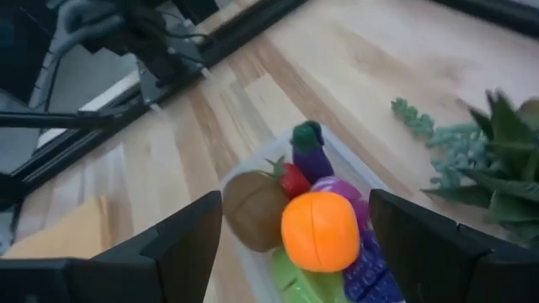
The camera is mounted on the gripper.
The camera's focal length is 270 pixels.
Question: Ignore everything else; how wide is the toy orange at (x=318, y=223)? (Unit: mm)
Answer: Approx. 48 millimetres

Question: Is it the toy orange at (x=318, y=223) or the red strawberry at (x=287, y=172) that's farther from the camera?
Answer: The red strawberry

